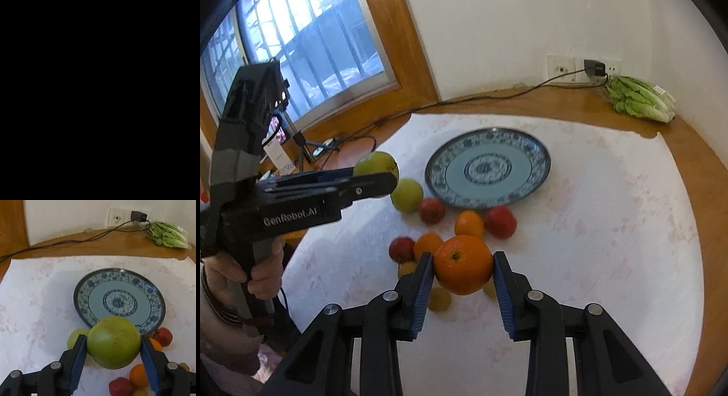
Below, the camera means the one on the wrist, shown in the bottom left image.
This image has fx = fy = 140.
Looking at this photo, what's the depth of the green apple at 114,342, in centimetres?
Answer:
Estimated at 9.9 cm.
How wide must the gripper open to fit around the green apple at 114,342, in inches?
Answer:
Maybe 1.7 in.
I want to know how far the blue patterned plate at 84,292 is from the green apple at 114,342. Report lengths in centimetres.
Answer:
The distance is about 18.4 cm.
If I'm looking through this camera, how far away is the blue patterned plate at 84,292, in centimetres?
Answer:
About 26.7 cm from the camera.
